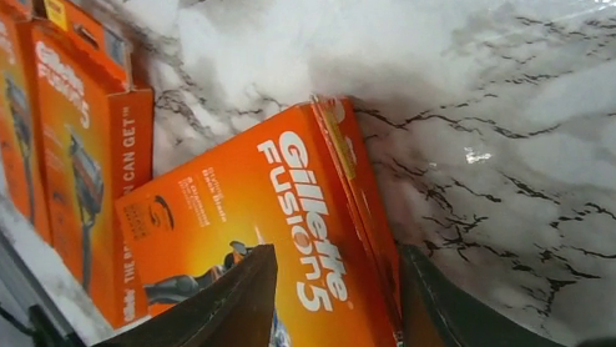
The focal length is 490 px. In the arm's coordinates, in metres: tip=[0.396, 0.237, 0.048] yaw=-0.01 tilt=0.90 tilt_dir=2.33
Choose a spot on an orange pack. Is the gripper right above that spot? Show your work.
Orange pack: pixel (96, 114)
Spot straight below the gripper: (353, 248)
Gap right in the image ~ -0.179 m
Gap up in the image ~ 0.030 m
Image right, in the arm's axes = (cos(yaw), sin(yaw)) = (cos(-0.01), sin(-0.01)) = (1.000, -0.010)
Image up, in the arm's axes = (-sin(yaw), cos(yaw)) = (0.010, 1.000)
Move = gap right * image right + gap up * image up = -0.179 * (1.000, -0.010) + 0.030 * (0.010, 1.000) = (-0.179, 0.032) m
New position = tip + move = (0.396, 0.237) + (-0.179, 0.032) = (0.217, 0.269) m
Distance to move = sqrt((-0.179)**2 + 0.032**2) = 0.182 m
Lined up (within 0.02 m)? 0.182 >= 0.02, so no
